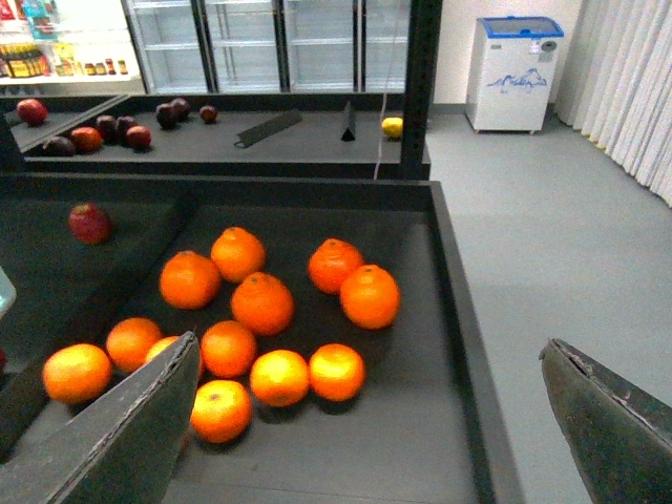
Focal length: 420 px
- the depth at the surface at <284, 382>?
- 20.7 inches
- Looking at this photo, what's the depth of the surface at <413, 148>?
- 40.4 inches
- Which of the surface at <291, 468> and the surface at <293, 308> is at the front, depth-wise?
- the surface at <291, 468>
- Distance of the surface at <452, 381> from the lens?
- 23.1 inches
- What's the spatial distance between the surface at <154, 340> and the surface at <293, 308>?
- 8.2 inches
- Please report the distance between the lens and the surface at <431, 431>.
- 20.6 inches
